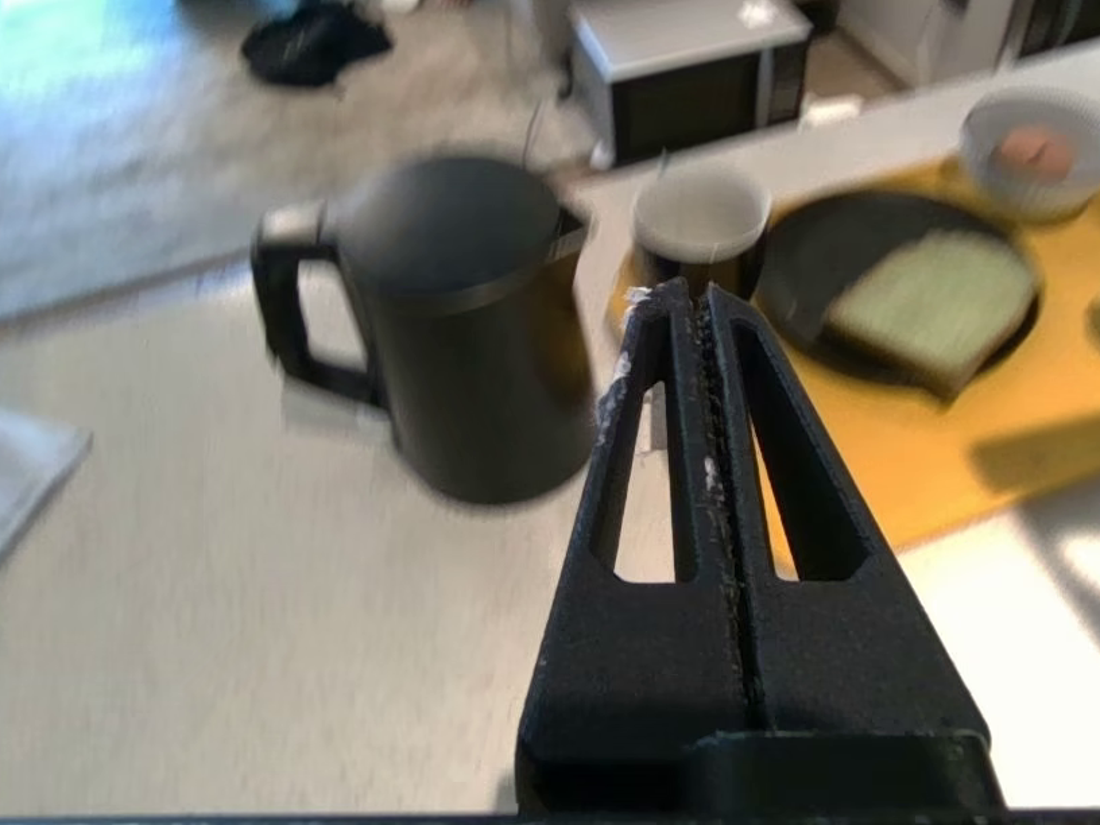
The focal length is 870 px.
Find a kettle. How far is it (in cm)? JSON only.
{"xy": [454, 236], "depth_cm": 43.9}
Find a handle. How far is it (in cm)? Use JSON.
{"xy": [293, 240], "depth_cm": 44.7}
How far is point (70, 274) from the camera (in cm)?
198.2
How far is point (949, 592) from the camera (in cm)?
49.9
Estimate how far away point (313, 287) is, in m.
0.69
